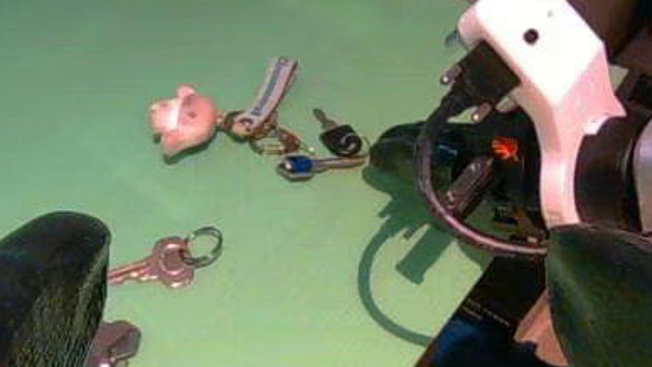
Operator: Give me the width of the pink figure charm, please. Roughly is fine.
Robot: 4 centimeters
